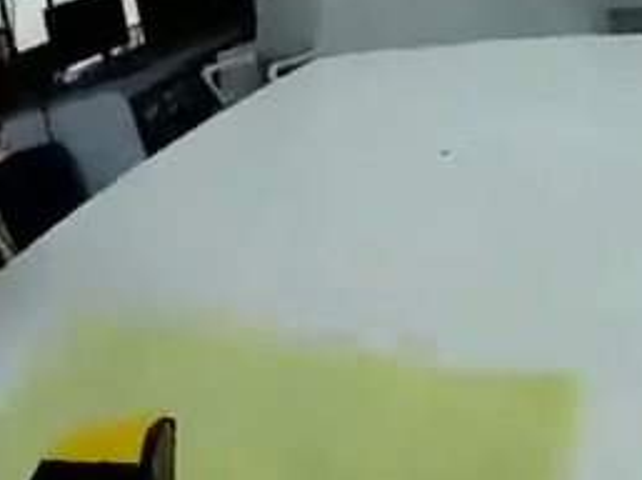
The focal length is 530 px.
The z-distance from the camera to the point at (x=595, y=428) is 20.8 cm.
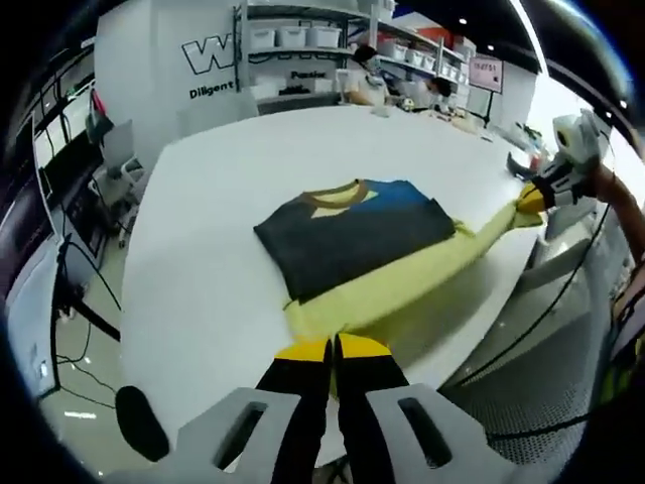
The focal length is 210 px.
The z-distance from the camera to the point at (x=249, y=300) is 24.5 cm.
